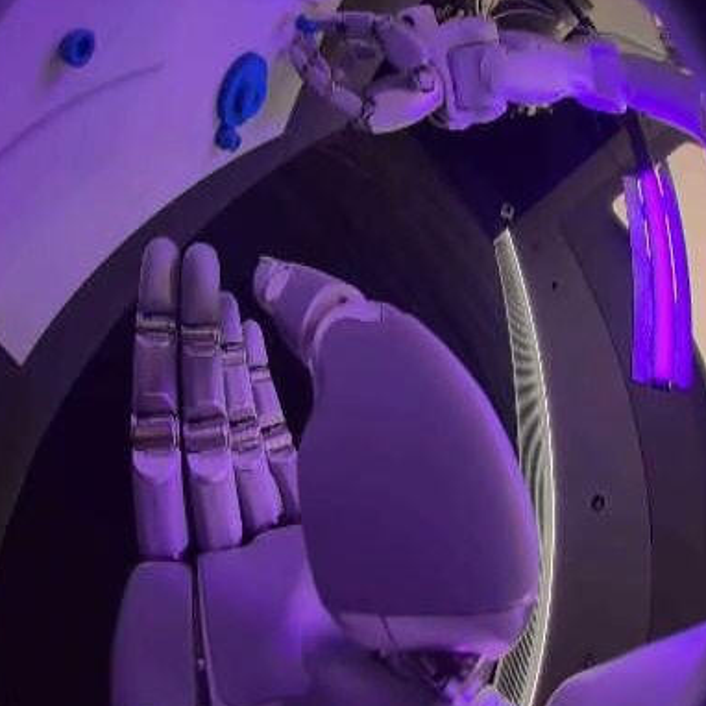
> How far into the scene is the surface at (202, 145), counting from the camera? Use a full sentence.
The camera is separated from the surface at (202, 145) by 171 millimeters.
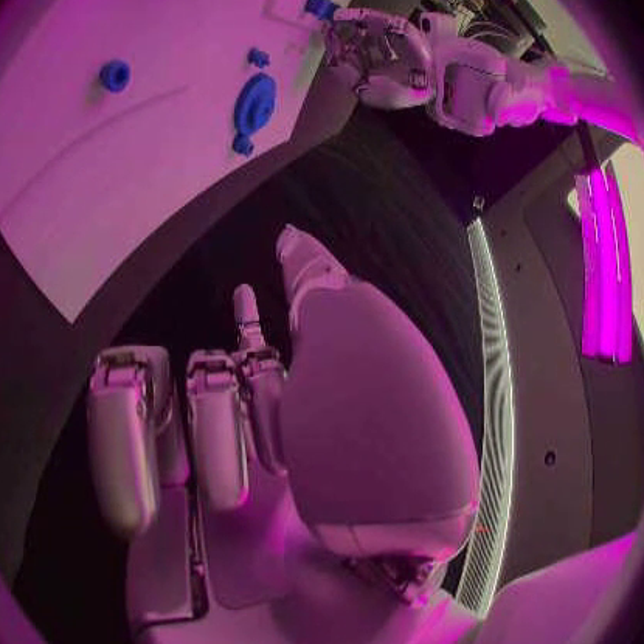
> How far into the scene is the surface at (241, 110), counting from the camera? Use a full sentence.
The camera is separated from the surface at (241, 110) by 159 millimeters.
